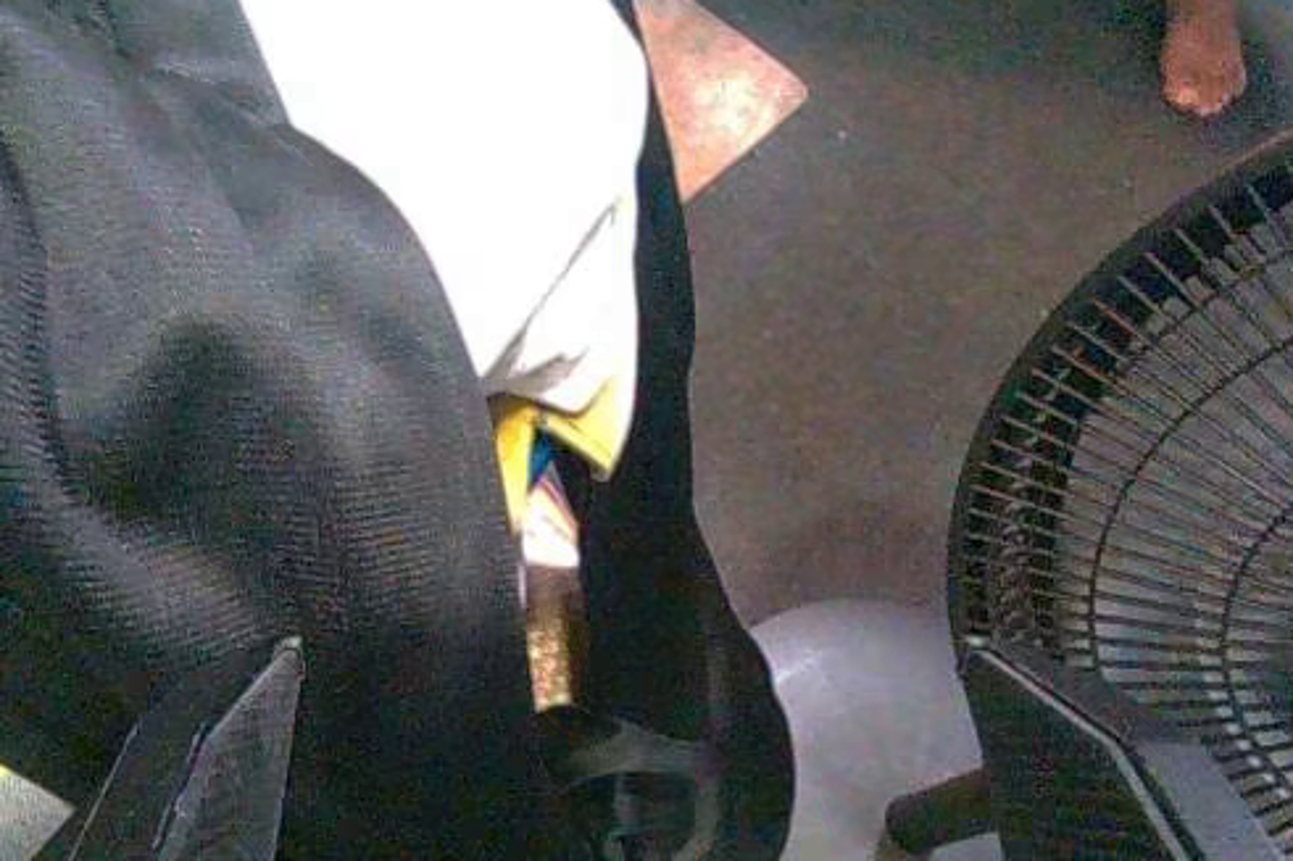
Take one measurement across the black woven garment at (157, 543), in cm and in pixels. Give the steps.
Real span ~ 8.3 cm
Endpoints: (47, 786), (334, 158)
Apparent span = sqrt((334 - 47)**2 + (786 - 158)**2) = 690 px
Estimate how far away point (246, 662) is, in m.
0.096
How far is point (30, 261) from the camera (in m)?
0.101
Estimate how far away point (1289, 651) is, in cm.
32.6
